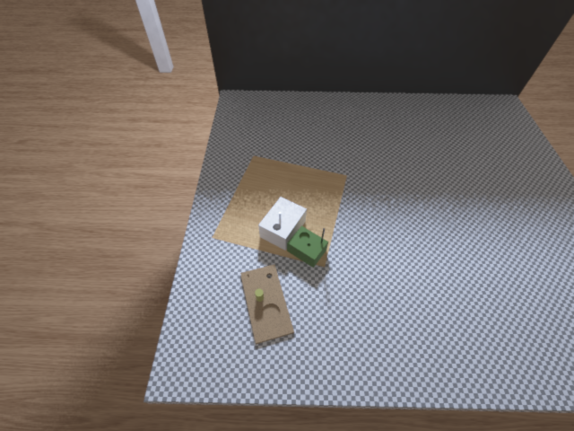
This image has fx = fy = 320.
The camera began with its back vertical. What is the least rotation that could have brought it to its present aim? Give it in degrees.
54 deg

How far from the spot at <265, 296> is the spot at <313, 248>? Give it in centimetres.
16 cm

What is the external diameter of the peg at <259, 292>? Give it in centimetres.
2 cm

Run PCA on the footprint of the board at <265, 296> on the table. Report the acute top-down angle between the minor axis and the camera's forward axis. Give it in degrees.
74 deg

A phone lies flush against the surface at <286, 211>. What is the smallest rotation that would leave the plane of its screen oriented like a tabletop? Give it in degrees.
1 deg

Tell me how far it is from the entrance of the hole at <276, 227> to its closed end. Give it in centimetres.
2 cm

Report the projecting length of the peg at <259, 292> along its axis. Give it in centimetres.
3 cm

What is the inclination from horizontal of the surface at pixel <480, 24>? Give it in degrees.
90 deg

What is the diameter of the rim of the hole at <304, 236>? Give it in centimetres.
3 cm

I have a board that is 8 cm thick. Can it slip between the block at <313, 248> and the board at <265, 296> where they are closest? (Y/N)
N

